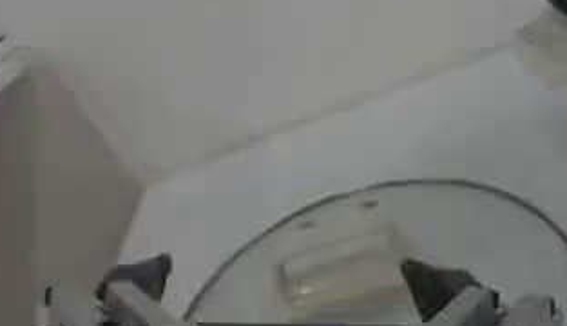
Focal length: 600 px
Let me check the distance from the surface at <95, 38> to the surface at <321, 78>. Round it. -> About 27 cm.
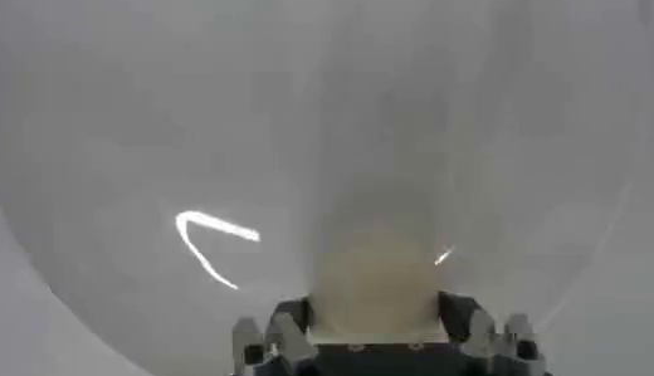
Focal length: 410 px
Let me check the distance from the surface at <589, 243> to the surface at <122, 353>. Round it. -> About 26 cm.
